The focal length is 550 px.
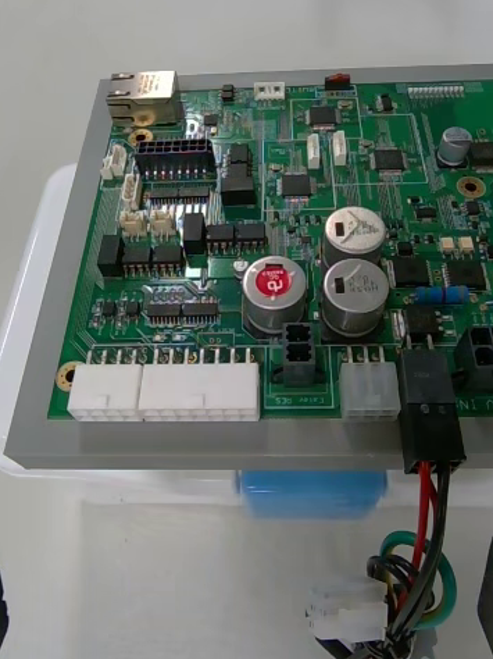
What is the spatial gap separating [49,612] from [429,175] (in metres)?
0.264

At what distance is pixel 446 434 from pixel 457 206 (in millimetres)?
85

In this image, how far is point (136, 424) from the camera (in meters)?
0.151

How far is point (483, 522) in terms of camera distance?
275 millimetres

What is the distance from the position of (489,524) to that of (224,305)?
0.651 ft

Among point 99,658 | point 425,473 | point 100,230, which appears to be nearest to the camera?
point 425,473

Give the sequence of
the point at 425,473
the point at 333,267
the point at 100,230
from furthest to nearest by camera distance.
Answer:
1. the point at 100,230
2. the point at 333,267
3. the point at 425,473

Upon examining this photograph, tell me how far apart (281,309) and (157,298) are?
44mm

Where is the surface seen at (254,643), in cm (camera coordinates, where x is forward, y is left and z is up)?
(25.7, -0.4, -14.7)

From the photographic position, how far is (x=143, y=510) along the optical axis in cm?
29.3

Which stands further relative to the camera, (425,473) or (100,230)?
(100,230)

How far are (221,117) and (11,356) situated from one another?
0.124 m

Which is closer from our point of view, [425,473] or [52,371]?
[425,473]

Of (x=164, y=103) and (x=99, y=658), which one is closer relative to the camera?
(x=164, y=103)

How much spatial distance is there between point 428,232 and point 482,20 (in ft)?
1.413

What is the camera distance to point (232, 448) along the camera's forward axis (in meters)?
0.147

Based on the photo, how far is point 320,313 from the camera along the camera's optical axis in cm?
16.2

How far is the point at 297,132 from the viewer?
0.667 feet

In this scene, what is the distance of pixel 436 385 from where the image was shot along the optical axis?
0.136 m

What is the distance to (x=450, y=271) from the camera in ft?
0.544

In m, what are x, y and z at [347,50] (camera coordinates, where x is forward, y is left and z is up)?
(0.476, -0.090, 0.249)

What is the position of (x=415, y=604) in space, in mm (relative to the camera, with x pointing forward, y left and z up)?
(139, -43, -70)

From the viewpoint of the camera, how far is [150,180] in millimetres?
197
